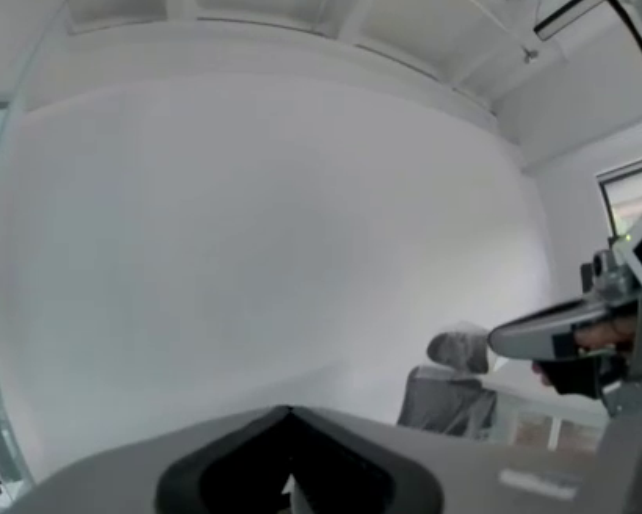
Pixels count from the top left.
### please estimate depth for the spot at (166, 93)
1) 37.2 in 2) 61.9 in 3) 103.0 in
1)

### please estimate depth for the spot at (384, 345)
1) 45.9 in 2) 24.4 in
1)

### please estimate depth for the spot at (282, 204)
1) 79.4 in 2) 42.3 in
2)

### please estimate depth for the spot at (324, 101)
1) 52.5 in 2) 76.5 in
1)

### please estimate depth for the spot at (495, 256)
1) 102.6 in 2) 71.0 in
2)

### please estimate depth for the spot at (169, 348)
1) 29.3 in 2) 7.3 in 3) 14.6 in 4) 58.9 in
1)

